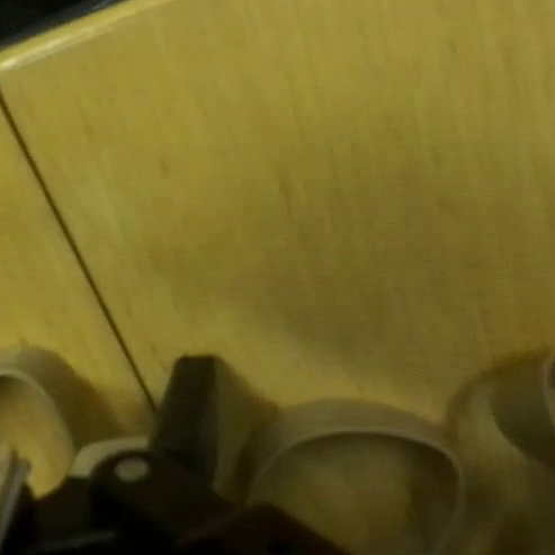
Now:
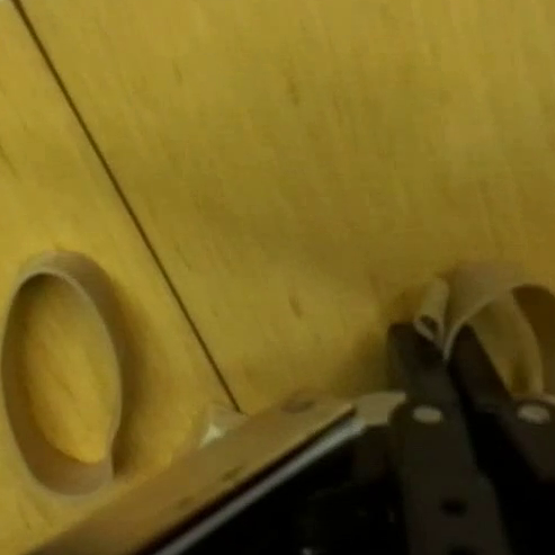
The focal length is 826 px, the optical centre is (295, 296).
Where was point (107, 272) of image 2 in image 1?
[75, 371]
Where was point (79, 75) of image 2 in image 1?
[56, 165]
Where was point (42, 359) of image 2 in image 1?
out of view
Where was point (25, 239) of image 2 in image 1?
out of view
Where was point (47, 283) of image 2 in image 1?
[8, 384]
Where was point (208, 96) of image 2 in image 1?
[195, 192]
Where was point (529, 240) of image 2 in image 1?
[527, 352]
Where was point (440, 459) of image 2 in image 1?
on the gripper
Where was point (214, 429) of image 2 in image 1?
hidden
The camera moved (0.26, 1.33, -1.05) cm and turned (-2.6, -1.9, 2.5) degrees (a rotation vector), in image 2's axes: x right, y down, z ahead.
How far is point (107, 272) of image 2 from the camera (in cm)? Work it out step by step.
In image 1: (75, 371)
Lens distortion: small
With the camera's turn undone = (75, 371) rotated by (2.6, 1.9, -2.5) degrees = (107, 342)
Shift in y = 342 - 272 = 70 px
Pixels from centre = 342 - 296 = 46 px
Depth = (focal length * move down - pixels from centre * move ahead) / shift = (826 * 1.33 - 46 * (-1.05)) / 70 = (1098.58 - (-48.3)) / 70 = 1146.88 / 70 = 16.4 cm
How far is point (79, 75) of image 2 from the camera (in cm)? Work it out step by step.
In image 1: (56, 165)
Lens distortion: small
With the camera's turn undone = (56, 165) rotated by (2.6, 1.9, -2.5) degrees = (77, 138)
Shift in y = 138 - 75 = 63 px
Pixels from centre = 138 - 296 = -158 px
Depth = (focal length * move down - pixels from centre * move ahead) / shift = (826 * 1.33 - (-158) * (-1.05)) / 63 = (1098.58 - 165.9) / 63 = 932.68 / 63 = 14.8 cm
